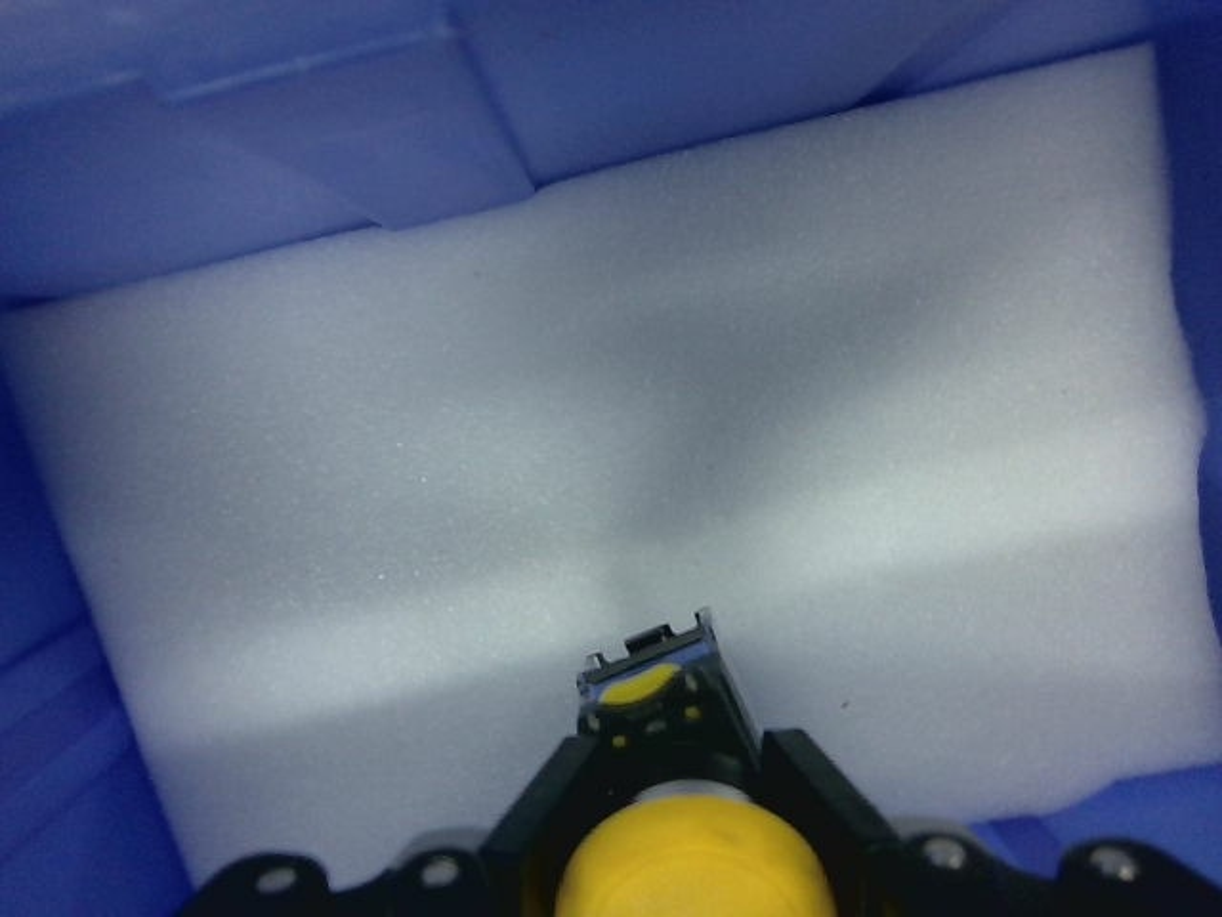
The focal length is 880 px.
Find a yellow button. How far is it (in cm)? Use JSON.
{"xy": [680, 854], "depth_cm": 11.2}
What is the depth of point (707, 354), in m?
0.205
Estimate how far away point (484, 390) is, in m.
0.205
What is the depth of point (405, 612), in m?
0.211
